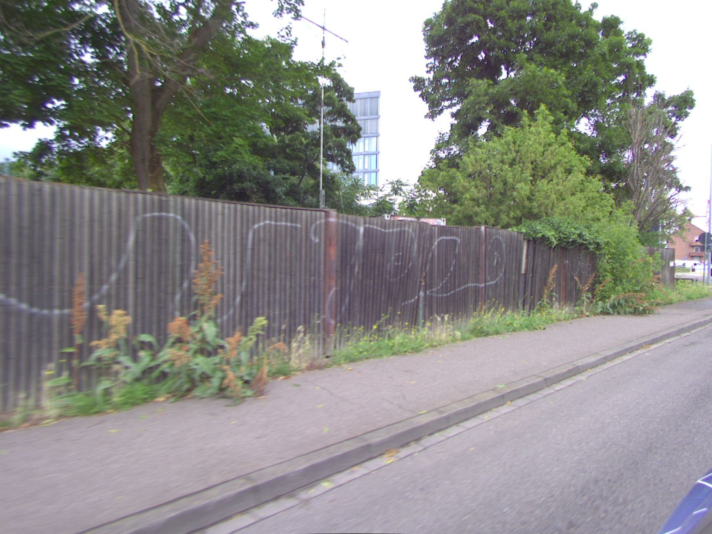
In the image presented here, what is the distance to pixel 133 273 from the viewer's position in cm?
460

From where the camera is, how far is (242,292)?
5434 millimetres

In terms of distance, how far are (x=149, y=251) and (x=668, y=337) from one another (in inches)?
376

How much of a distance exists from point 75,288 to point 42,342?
56 centimetres

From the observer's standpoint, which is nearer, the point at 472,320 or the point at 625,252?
the point at 472,320

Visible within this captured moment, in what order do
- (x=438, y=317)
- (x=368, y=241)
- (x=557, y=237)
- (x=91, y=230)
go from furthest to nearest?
1. (x=557, y=237)
2. (x=438, y=317)
3. (x=368, y=241)
4. (x=91, y=230)

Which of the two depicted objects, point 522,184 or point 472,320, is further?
point 522,184

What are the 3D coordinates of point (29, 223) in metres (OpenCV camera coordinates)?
(-2.96, -0.38, 4.00)

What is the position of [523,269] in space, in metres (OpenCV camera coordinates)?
(3.79, 0.05, 10.02)

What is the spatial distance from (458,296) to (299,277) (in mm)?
3682

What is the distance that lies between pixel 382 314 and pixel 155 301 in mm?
3427

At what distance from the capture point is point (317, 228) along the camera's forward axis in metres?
6.19

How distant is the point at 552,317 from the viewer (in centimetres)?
1016

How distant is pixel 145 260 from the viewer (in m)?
4.70

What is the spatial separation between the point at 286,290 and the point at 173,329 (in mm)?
1535

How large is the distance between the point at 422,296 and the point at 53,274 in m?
5.39

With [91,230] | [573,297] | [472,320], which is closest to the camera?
[91,230]

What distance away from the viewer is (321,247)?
6170 mm

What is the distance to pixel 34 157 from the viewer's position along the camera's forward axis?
12.0 meters

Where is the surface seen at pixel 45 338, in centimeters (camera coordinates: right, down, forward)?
(-286, 63, 408)

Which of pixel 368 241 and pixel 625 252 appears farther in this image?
pixel 625 252

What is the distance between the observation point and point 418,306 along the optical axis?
7568 millimetres

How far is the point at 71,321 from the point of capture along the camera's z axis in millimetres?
4142
